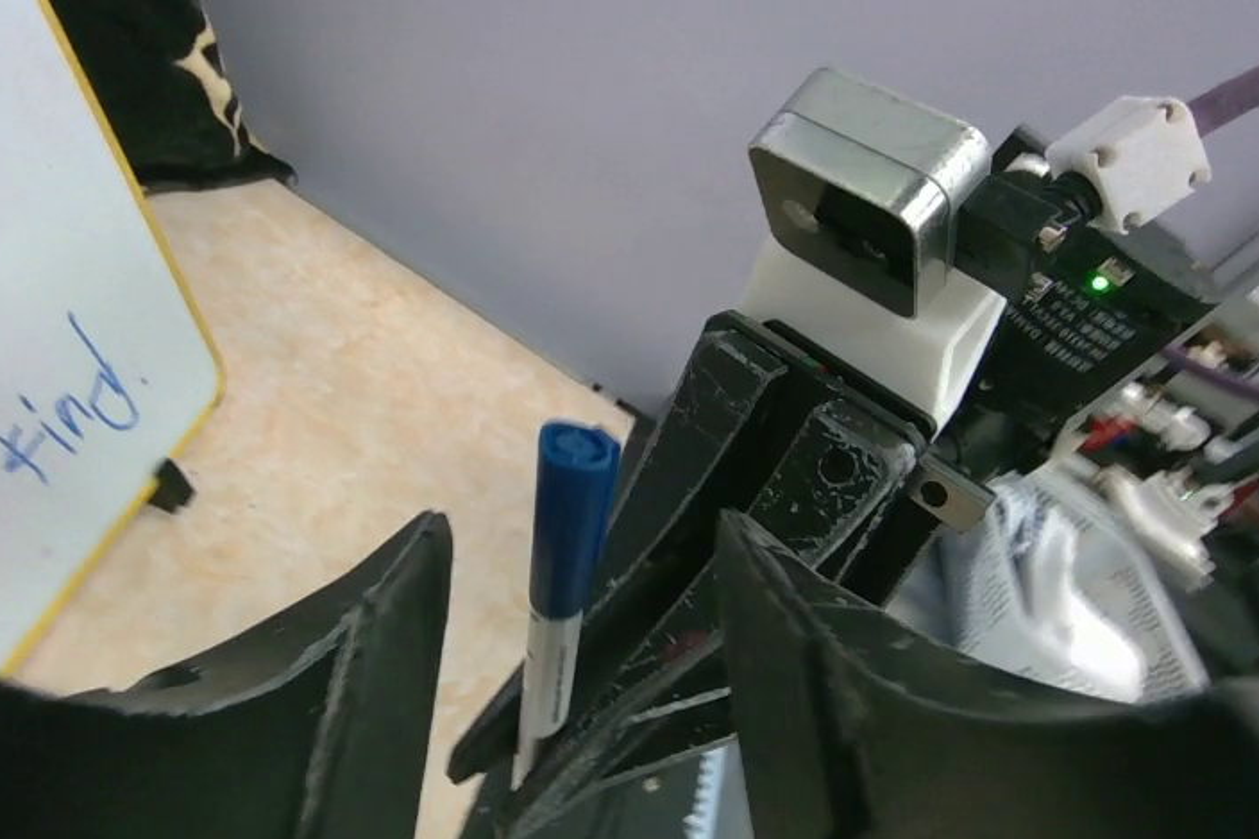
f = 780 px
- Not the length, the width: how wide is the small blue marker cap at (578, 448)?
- Around 1.2 cm, I'd say.
